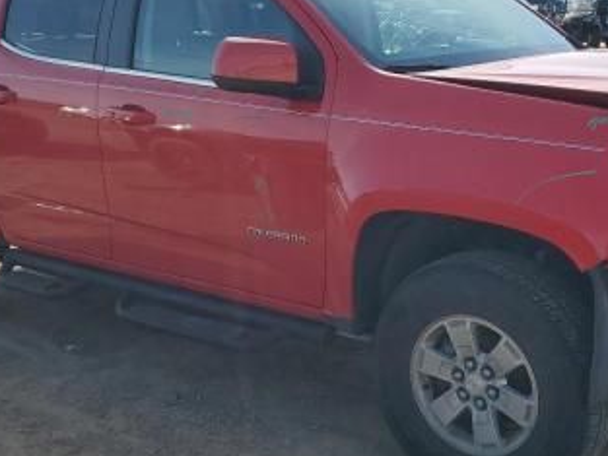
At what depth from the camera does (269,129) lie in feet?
12.6

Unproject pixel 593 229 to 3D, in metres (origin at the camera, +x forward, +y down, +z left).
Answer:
(3.05, 0.01, -0.88)

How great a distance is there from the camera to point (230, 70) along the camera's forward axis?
142 inches

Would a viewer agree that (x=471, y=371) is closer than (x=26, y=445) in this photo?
Yes

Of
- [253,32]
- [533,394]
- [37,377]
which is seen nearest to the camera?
[533,394]

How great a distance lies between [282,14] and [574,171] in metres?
1.39

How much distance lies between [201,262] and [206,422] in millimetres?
697

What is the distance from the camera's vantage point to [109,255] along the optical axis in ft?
15.5

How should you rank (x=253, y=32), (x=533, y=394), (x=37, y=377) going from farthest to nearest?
1. (x=37, y=377)
2. (x=253, y=32)
3. (x=533, y=394)

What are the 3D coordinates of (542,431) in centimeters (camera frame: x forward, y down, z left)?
(330, 67, -78)

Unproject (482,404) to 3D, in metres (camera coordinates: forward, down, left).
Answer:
(3.47, 0.61, -0.61)

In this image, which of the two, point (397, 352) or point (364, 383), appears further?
point (364, 383)

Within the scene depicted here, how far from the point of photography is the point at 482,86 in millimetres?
3407

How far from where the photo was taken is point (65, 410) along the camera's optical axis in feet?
15.0

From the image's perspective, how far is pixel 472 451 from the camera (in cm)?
353

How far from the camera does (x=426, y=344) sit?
355 cm

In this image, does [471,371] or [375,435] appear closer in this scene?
[471,371]

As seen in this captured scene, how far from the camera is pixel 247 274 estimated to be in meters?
4.10

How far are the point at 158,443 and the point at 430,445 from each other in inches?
47.5

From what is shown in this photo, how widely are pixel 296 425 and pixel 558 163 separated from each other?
1.78 m

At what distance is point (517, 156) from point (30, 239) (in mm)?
2832

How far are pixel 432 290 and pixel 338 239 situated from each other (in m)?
0.43

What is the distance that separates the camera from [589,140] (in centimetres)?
309
